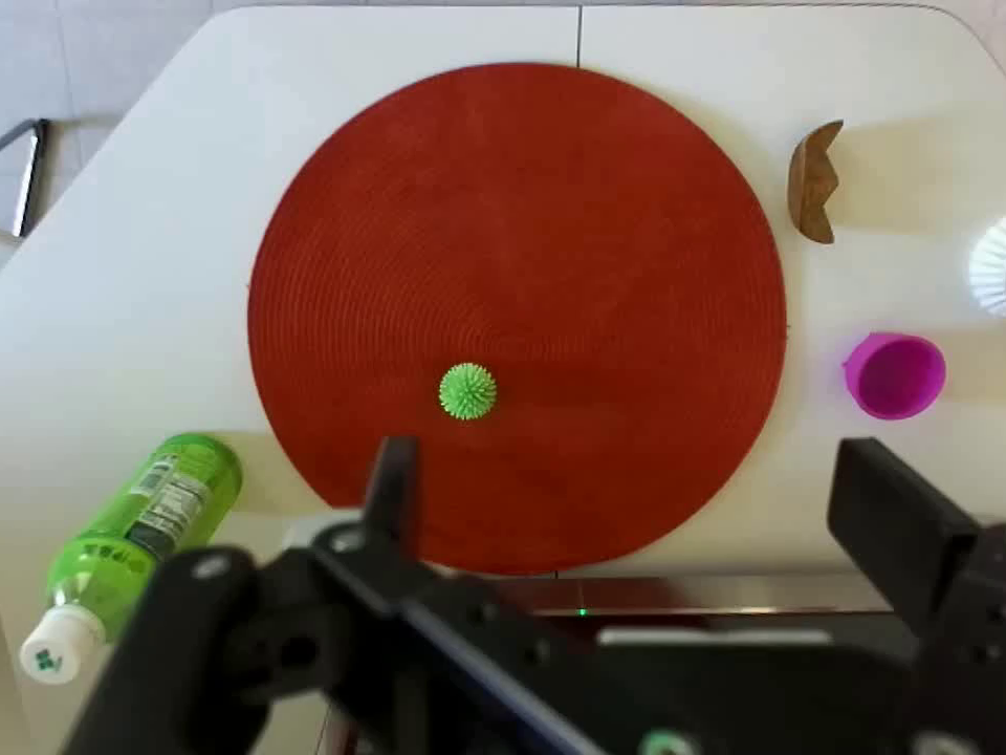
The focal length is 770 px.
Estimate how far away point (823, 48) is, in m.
0.474
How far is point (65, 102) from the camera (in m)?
1.196
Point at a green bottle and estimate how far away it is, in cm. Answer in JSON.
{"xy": [159, 520], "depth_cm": 46.3}
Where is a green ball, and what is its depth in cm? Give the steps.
Position in the image: (466, 384)
Edge pixels: (439, 391), (496, 391)
Apparent size = 496 − 439 = 57 px
Actual size ≈ 3.8 cm
Distance = focal length × actual size / apparent size = 770 × 3.8 / 57 = 51.3 cm
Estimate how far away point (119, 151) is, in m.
0.509
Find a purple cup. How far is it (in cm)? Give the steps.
Position in the image: (895, 363)
Edge pixels: (894, 332), (894, 419)
Apparent size = 419 − 332 = 87 px
Actual size ≈ 5.9 cm
Distance = focal length × actual size / apparent size = 770 × 5.9 / 87 = 52.2 cm
